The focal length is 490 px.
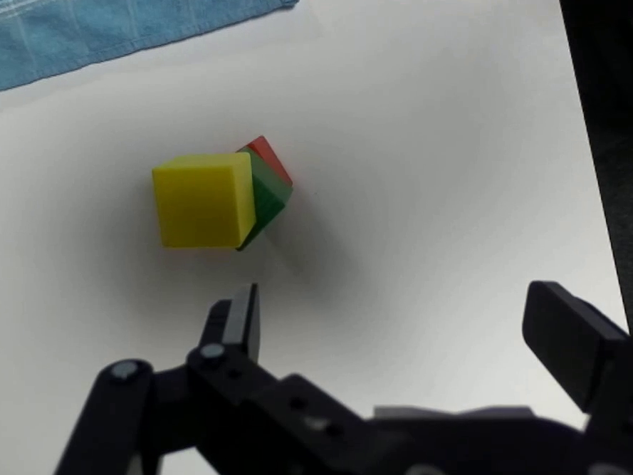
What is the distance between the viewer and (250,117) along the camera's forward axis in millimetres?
411

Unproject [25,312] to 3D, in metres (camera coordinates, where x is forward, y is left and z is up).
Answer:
(0.493, 0.304, -0.079)

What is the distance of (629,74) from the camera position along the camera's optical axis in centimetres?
103.7

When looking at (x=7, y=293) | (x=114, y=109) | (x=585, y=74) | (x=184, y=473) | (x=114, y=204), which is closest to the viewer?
(x=114, y=109)

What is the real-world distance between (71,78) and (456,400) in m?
0.461

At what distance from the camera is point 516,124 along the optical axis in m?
0.397

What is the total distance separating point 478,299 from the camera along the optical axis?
1.457 ft

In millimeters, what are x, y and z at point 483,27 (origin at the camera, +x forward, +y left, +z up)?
(377, -126, 159)

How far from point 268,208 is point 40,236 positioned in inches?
10.77

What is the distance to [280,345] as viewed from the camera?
0.477 metres

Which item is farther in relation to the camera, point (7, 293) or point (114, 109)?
point (7, 293)

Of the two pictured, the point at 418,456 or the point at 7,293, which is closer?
the point at 418,456

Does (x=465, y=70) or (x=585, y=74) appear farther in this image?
(x=585, y=74)

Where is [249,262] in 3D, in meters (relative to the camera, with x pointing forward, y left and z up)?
(0.453, 0.063, -0.023)

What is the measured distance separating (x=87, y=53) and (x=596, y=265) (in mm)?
466

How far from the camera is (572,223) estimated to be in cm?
41.8

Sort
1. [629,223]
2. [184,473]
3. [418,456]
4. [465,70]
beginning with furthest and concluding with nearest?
[629,223] > [184,473] > [465,70] > [418,456]

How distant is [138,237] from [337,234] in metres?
0.189

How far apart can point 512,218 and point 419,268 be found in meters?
0.088

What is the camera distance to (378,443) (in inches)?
3.14

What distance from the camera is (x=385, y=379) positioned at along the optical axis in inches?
18.83

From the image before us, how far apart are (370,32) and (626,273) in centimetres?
111.6

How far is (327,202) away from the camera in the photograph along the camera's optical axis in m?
0.429
